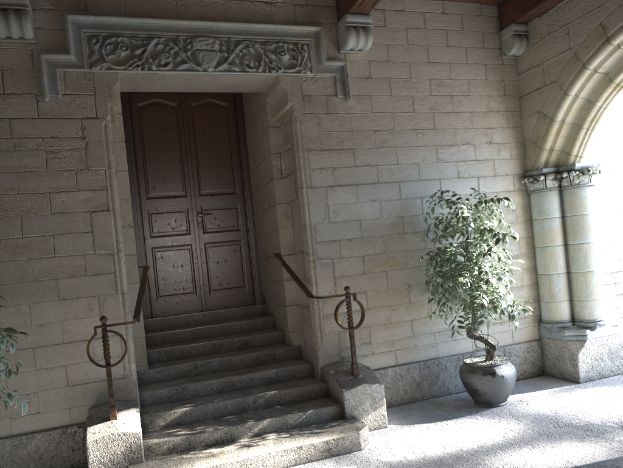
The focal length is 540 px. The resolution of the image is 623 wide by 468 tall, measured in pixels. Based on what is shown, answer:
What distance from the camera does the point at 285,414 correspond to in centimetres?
351

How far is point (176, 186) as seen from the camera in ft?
15.8

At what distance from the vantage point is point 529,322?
459cm

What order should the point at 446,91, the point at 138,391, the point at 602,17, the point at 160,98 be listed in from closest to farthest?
1. the point at 138,391
2. the point at 602,17
3. the point at 446,91
4. the point at 160,98

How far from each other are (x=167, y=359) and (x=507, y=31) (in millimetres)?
3838

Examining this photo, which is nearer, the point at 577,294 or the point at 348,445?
the point at 348,445

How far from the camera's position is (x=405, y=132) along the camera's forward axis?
4241 millimetres

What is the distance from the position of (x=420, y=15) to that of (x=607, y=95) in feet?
5.09

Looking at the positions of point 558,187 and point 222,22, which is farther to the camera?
point 558,187

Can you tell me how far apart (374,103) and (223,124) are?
1532mm

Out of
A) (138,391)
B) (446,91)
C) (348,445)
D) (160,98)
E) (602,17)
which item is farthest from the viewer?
(160,98)

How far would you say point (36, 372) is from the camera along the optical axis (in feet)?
11.0

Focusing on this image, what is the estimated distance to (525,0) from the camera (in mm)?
4261

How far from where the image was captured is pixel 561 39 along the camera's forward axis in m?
4.13

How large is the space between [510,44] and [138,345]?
380 centimetres

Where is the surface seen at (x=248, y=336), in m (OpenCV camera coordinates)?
(-0.52, 0.64, 4.42)

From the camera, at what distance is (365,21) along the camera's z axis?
3951 mm

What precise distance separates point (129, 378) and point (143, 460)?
1.93ft

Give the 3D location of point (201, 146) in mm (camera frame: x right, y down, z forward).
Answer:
(-1004, -1022, 4900)

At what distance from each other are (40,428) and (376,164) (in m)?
2.93

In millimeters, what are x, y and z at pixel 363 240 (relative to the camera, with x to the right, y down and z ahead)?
(396, -142, 4099)

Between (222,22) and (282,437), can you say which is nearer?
(282,437)

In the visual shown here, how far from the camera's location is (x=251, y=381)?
3.92 meters
